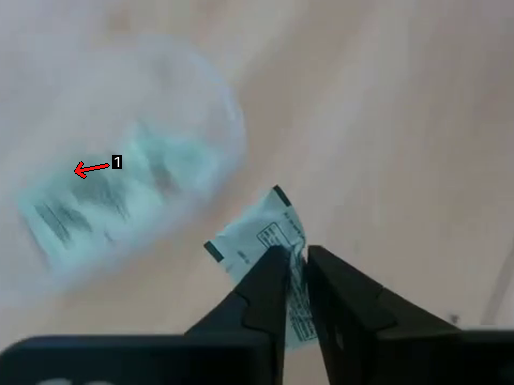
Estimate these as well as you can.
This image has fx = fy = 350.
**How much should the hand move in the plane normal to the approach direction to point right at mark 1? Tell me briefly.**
That's 116 mm to the left and 1 mm up.

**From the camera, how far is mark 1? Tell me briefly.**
Somewhere near 197 mm.

